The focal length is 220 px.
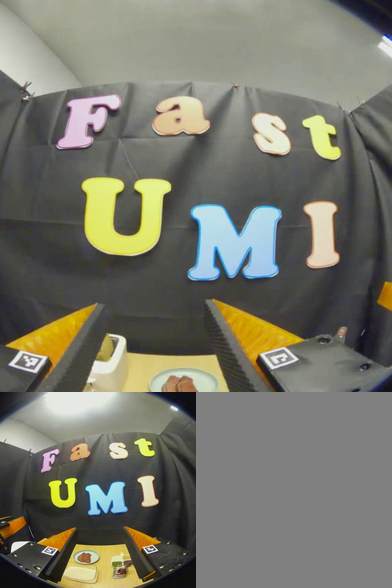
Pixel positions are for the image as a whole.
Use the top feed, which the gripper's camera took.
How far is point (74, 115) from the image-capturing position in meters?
0.89

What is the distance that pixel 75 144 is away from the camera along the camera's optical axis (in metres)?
0.86

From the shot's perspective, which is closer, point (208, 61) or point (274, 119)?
point (274, 119)

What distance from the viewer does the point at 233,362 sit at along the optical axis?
0.240 ft

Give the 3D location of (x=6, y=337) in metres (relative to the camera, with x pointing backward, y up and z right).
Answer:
(-0.552, -0.868, -0.964)

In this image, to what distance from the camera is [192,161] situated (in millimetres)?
862

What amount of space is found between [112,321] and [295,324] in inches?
32.13

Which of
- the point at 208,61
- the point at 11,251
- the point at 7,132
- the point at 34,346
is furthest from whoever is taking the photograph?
the point at 208,61

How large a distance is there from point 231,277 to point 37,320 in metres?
0.91

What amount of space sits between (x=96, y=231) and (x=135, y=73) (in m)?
2.37

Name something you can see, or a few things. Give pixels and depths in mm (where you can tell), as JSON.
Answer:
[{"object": "pale green plate", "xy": [200, 384]}, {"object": "white toaster", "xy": [111, 371], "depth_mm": 334}]

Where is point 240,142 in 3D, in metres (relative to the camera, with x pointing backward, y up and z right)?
(-0.891, 0.261, 0.198)

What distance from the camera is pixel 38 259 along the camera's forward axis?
2.281 ft

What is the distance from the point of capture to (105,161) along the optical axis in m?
0.84

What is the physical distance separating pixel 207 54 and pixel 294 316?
2.64 m

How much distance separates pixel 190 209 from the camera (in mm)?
816

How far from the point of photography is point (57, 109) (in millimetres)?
884

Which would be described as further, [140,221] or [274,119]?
[274,119]
